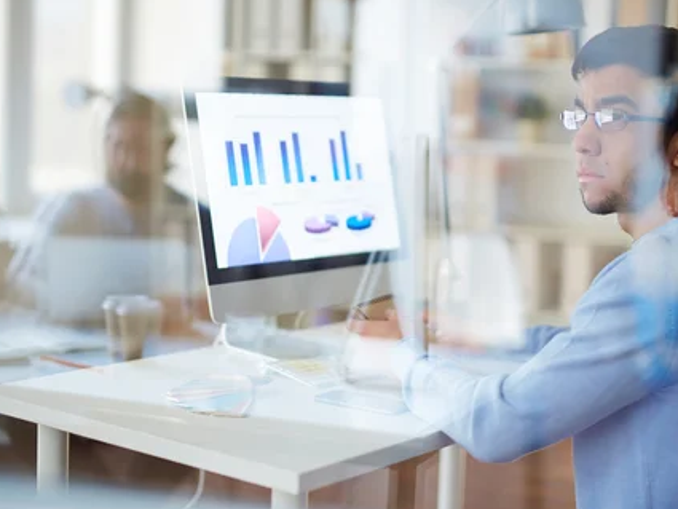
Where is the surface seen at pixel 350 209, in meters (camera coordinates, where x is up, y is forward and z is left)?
(0.07, 1.76, -0.02)

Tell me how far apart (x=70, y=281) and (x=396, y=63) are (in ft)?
3.32

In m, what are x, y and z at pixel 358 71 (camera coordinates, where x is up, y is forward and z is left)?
(0.50, 2.94, -0.05)

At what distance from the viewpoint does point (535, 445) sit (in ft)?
4.11

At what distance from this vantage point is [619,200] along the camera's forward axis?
1.45m

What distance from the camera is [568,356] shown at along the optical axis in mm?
1229

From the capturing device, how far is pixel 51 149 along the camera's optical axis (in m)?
3.20

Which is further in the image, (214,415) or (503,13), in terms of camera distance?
(503,13)

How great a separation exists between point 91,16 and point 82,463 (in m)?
2.01

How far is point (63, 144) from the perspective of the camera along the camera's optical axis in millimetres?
3260

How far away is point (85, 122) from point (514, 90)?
1362 mm

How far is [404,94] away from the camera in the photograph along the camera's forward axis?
274cm

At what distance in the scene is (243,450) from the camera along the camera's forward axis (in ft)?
4.11

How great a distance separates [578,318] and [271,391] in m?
0.46

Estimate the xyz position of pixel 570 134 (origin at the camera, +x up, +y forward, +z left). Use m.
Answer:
(0.18, 1.60, -0.34)

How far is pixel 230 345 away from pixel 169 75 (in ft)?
5.79

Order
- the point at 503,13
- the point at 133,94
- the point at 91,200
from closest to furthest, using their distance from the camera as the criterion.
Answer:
the point at 503,13 → the point at 91,200 → the point at 133,94

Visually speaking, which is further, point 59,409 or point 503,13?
point 503,13

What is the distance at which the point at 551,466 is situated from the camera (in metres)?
2.12

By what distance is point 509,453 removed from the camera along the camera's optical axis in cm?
127

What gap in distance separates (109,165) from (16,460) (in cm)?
130

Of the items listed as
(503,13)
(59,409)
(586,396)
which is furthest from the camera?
(503,13)

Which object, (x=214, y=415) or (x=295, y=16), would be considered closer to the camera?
(x=214, y=415)
